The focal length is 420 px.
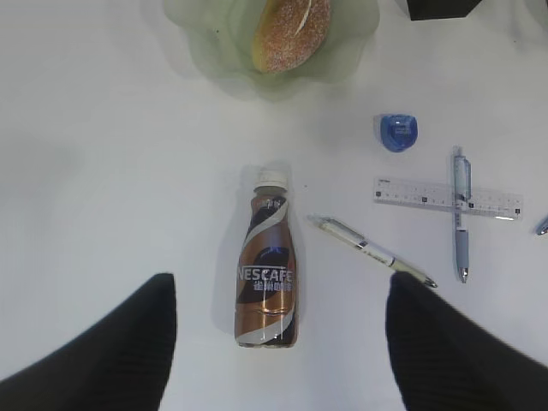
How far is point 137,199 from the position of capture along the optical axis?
42.7 cm

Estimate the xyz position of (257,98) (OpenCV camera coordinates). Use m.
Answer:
(-0.019, -0.102, 0.461)

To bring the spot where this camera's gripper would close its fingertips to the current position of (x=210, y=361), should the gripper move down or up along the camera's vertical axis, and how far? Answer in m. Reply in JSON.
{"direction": "down", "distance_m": 0.132}

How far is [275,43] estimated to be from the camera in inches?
16.45

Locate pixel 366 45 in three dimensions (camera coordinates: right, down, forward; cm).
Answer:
(10.6, -16.8, 48.9)

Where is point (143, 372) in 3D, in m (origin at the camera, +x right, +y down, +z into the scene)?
(-0.029, 0.040, 0.093)

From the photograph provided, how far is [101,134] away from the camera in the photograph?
43.4 centimetres

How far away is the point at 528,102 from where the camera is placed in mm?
500

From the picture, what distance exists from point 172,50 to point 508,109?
38.8 centimetres

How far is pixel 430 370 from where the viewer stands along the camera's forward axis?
0.303 ft

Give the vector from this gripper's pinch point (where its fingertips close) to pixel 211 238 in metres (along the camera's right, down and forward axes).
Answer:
(-0.066, 0.016, 0.308)

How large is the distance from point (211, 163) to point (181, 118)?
5.7cm

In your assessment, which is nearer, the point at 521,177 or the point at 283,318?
the point at 283,318

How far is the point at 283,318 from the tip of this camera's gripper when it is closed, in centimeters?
25.8

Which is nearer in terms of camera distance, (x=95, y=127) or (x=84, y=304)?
(x=84, y=304)

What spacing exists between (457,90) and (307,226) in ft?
0.788

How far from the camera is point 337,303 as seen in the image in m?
0.432

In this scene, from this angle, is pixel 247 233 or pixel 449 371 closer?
pixel 449 371

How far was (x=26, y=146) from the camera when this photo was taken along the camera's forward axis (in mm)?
423

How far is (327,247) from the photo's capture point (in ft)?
1.446

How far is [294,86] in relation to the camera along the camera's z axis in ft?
1.536

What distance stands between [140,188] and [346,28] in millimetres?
275

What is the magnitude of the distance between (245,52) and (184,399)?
0.358m

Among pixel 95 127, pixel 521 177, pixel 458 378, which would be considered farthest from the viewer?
pixel 521 177

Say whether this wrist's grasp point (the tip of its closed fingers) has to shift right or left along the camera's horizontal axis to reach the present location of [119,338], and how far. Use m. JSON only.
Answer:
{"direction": "left", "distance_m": 0.033}

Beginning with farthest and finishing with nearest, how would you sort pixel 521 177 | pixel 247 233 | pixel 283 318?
pixel 521 177
pixel 247 233
pixel 283 318

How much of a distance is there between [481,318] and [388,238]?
127 millimetres
